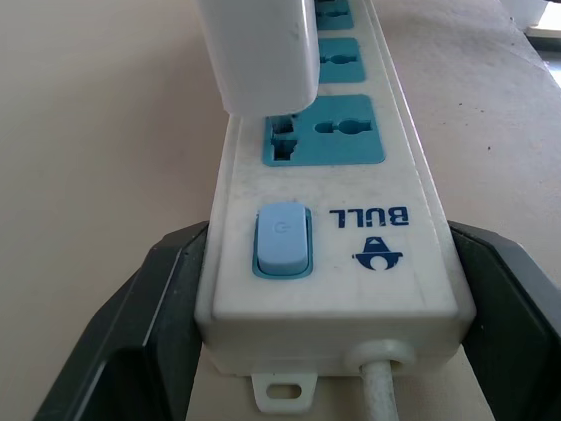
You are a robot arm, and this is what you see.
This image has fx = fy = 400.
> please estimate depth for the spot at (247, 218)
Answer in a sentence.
The spot at (247, 218) lies at roughly 9.5 cm from the camera.
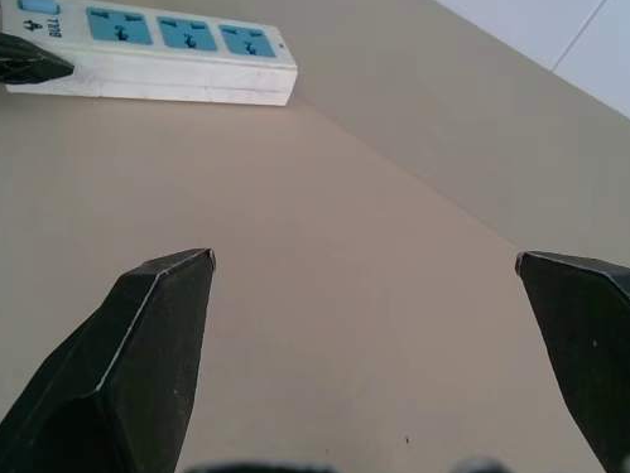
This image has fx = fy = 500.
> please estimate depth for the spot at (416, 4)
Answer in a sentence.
The spot at (416, 4) lies at roughly 67.3 cm from the camera.
